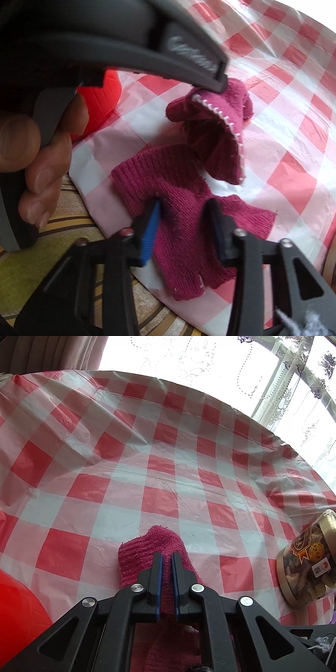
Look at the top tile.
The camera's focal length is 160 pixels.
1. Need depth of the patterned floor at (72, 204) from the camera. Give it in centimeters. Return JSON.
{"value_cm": 13.5}
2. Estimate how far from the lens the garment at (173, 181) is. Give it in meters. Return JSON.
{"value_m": 0.127}
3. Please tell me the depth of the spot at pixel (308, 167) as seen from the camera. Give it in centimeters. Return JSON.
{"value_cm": 13.8}
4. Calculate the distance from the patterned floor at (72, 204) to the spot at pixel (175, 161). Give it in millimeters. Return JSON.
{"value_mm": 110}
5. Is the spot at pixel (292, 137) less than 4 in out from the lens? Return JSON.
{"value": false}
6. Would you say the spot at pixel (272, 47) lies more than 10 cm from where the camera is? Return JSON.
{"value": true}
